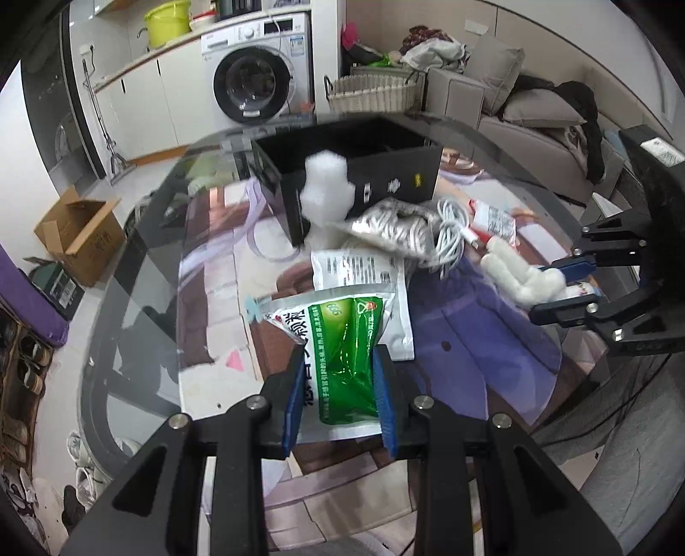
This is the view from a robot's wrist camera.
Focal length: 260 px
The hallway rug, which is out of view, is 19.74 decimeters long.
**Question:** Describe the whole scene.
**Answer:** A black gripper with blue pads holds a green and white packet above a glass table, where an open black box, a coiled white cable and other packets sit on a patterned surface. Another gripper reaches in from the right holding a white, lumpy object. Behind the table are a washing machine, white cabinets, a woven basket and a sofa with cushions, and there are a cardboard box and shoes on the left.

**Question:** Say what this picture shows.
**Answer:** A gripper holds a green and white packet over a cluttered glass table in a home, with a second gripper at the right.

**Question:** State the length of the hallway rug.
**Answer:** The hallway rug is 19.74 decimeters long.

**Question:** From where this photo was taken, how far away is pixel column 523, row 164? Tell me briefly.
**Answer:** The camera sees pixel column 523, row 164 at a depth of 104.0 cm.

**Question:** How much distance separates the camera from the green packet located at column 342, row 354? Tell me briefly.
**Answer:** The green packet located at column 342, row 354 appears at a camera distance of 11.4 cm.

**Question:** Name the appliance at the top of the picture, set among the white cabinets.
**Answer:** A front-loading washing machine

